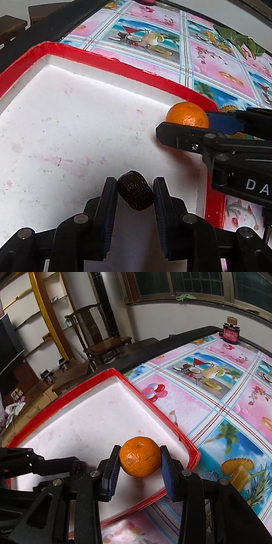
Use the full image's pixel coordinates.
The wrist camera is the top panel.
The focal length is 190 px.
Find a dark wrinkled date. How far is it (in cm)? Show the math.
Position in the image: (135, 190)
Opposite edges: (123, 174), (147, 208)
Size in the image = √((147 − 123)² + (208 − 174)²) = 42 px
Real size ≈ 2.7 cm
Depth = focal length × real size ÷ size in the image = 190 × 2.7 ÷ 42 = 12.2 cm
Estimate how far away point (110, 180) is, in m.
0.114
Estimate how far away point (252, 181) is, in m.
0.069
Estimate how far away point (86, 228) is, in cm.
7.0
